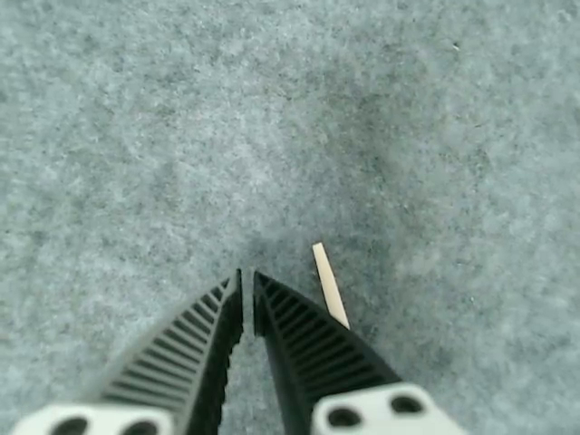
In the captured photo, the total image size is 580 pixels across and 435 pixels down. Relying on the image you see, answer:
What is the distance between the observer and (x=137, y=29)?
17.2 centimetres

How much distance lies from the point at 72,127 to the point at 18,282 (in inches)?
2.62

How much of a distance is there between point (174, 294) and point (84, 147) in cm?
7.1

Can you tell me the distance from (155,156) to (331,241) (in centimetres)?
8.1

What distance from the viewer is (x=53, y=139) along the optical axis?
0.170 meters

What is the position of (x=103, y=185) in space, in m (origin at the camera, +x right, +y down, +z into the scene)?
(-0.072, -0.011, 0.170)

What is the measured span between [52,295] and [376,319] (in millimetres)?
132

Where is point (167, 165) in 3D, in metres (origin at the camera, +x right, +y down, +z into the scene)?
(-0.047, -0.019, 0.170)

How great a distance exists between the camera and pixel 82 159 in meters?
0.170

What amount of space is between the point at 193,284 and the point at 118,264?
31 millimetres

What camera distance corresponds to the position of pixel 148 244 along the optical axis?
0.169 meters

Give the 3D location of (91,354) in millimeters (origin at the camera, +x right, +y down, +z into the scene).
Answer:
(-75, 57, 164)

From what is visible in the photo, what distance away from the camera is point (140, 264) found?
16.8cm

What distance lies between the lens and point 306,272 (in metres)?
0.172

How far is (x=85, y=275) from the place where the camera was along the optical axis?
0.547 feet

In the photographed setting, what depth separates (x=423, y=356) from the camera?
172 mm

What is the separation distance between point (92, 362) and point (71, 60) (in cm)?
12.3

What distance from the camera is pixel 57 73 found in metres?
0.171
